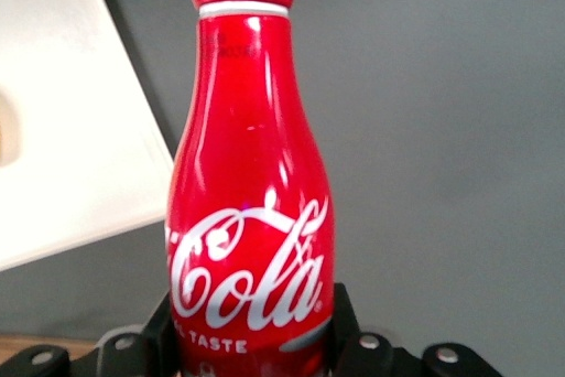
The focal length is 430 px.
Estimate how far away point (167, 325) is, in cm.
12.1
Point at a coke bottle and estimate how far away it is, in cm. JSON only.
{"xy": [250, 202], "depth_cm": 10.3}
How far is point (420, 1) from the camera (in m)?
0.386
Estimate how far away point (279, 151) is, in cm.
10.6
